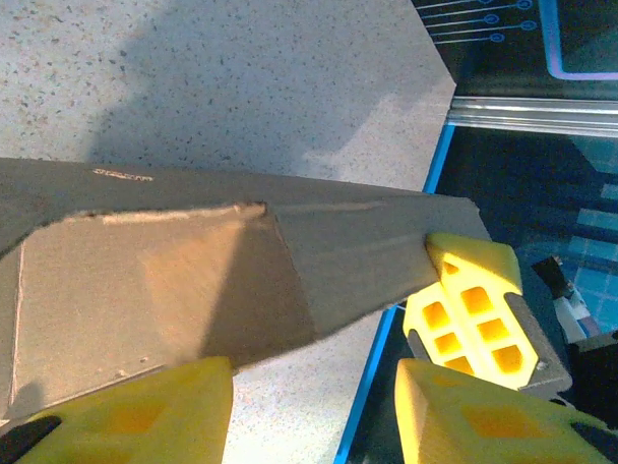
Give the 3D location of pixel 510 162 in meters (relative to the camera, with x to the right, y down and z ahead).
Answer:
(0.331, -0.114, 0.647)

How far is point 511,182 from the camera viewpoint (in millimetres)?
640

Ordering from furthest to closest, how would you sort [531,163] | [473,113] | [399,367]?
1. [473,113]
2. [531,163]
3. [399,367]

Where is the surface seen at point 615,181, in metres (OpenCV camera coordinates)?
(0.437, -0.072, 0.559)

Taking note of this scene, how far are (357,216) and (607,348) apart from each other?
130 mm

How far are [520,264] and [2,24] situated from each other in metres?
0.277

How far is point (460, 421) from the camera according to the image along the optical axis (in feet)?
0.208

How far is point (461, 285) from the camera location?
0.153 meters

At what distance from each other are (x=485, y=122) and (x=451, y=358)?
0.617 m

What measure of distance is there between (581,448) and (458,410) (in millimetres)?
17

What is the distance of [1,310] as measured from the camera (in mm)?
201

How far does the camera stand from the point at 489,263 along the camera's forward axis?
0.501 ft

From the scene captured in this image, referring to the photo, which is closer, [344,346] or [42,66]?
[42,66]

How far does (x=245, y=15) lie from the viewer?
31.3cm

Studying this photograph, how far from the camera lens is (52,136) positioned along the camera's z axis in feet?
0.756

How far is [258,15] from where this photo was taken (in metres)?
0.323

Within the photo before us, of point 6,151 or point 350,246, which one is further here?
point 6,151
